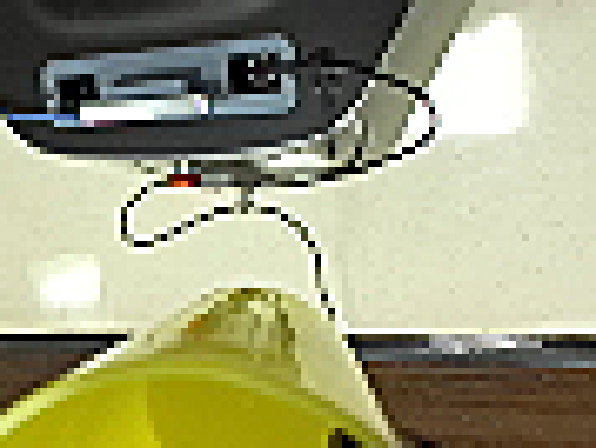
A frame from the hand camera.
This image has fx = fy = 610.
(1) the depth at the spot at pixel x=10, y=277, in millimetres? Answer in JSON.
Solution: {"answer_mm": 1047}
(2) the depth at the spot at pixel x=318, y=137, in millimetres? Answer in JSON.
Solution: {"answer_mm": 419}
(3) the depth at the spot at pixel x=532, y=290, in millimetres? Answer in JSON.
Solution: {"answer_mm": 778}
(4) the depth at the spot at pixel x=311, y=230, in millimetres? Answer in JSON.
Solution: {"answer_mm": 842}
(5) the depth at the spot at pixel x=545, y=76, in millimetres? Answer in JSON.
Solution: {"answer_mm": 678}
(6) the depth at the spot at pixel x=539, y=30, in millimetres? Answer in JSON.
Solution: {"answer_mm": 663}
